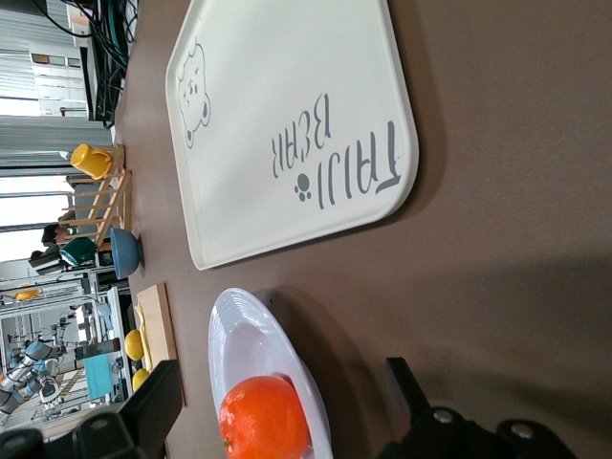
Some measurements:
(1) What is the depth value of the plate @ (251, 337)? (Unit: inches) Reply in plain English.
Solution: About 12.9 in from the camera.
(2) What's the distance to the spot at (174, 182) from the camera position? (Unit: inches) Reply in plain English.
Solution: It's roughly 22.4 in from the lens.
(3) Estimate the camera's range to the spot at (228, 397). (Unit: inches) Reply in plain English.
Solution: Somewhere near 11.0 in.
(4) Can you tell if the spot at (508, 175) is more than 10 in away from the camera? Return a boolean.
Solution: false
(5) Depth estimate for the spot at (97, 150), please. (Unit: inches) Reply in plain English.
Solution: 37.2 in or so.
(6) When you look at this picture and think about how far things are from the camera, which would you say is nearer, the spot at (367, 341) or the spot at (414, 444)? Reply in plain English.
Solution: It's the spot at (414, 444).
